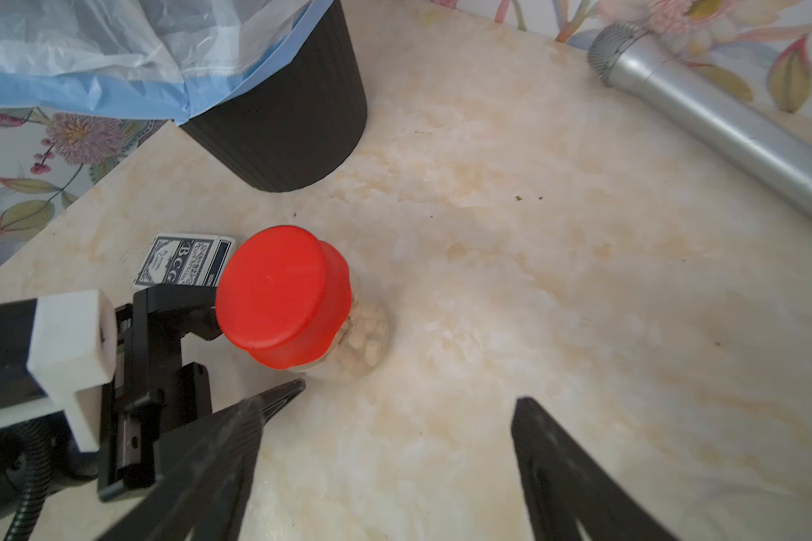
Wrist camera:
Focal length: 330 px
Operator: What move in the plane normal to the approach direction makes the tool tip face the silver microphone seen at (729, 127) head-on?
a. 26.3 cm right, then 4.4 cm down
b. 26.3 cm left, then 4.4 cm down
c. 26.3 cm right, then 4.4 cm up
d. 26.3 cm left, then 4.4 cm up
Robot: c
Operator: gripper to the card box seen at (185, 257): go left or go right?
a. right
b. left
Robot: b
